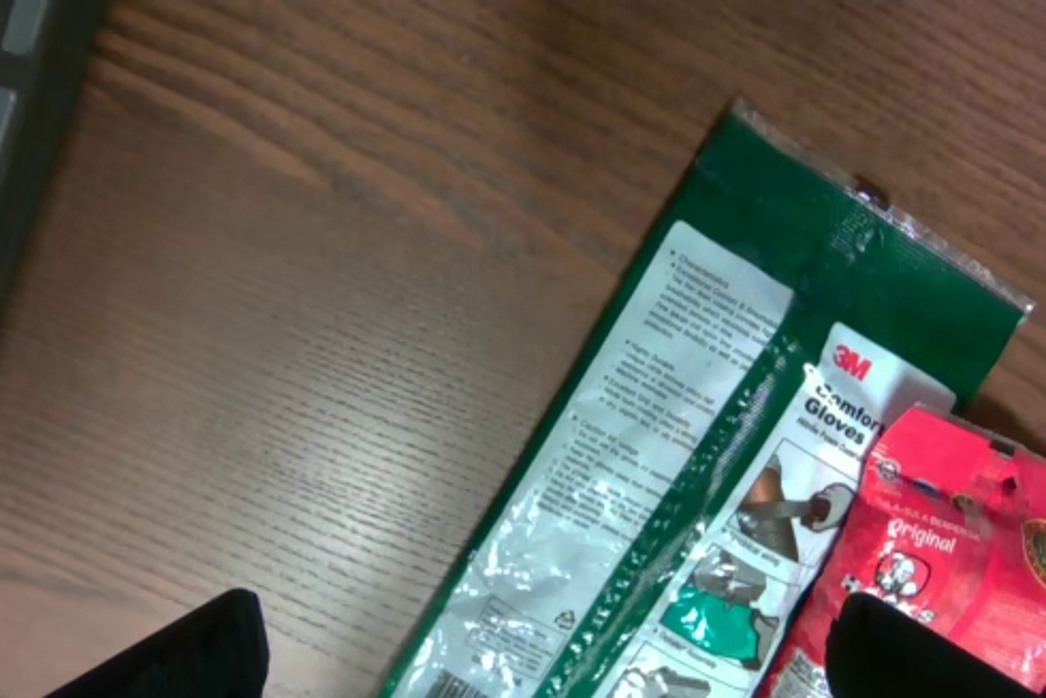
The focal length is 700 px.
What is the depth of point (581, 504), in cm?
26.3
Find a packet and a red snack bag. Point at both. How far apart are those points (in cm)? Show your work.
Packet: pixel (801, 319), depth: about 25.1 cm
Red snack bag: pixel (987, 536), depth: about 25.1 cm
Gap in the image plane: about 10.5 cm
Depth gap = 25.1 - 25.1 = 0.0 cm
Total distance = sqrt(gap in the image plane^2 + depth gap^2) = sqrt(10.5^2 + 0.0^2) = 10.5 cm
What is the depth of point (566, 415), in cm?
25.6
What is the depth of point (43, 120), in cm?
21.4
